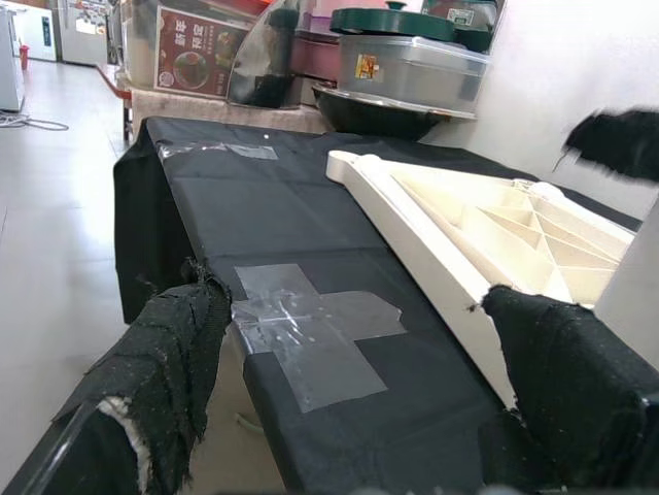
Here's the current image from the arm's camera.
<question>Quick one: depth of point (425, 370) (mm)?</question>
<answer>269</answer>
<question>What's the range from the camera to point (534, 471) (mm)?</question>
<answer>76</answer>
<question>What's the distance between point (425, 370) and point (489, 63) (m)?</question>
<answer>1.002</answer>
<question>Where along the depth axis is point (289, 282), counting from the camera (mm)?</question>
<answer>339</answer>
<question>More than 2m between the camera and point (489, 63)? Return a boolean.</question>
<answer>False</answer>
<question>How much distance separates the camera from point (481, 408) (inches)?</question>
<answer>9.7</answer>
